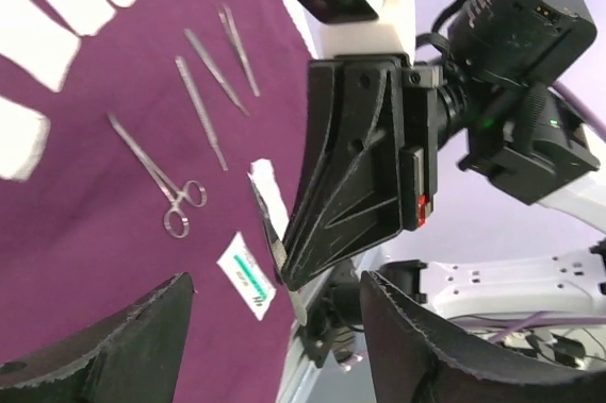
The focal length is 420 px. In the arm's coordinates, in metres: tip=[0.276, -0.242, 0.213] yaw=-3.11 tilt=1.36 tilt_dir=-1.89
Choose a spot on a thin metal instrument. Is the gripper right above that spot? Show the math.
Thin metal instrument: pixel (184, 73)
Where the gripper would land: (2, 302)
Error right in the image: about 0.121 m
Error up in the image: about 0.238 m
Image right, in the arm's axes = (cos(yaw), sin(yaw)) = (cos(-3.11), sin(-3.11)) = (-1.000, -0.032)
Image up, in the arm's axes = (-sin(yaw), cos(yaw)) = (0.032, -1.000)
Move = error right * image right + error up * image up = 0.121 * (-1.000, -0.032) + 0.238 * (0.032, -1.000) = (-0.113, -0.242) m
Goal = tip + move = (0.276, -0.242) + (-0.113, -0.242) = (0.163, -0.484) m
Length of the move = sqrt((-0.113)^2 + (-0.242)^2) = 0.267 m
Lined up (within 0.02 m)? 0.267 >= 0.02, so no
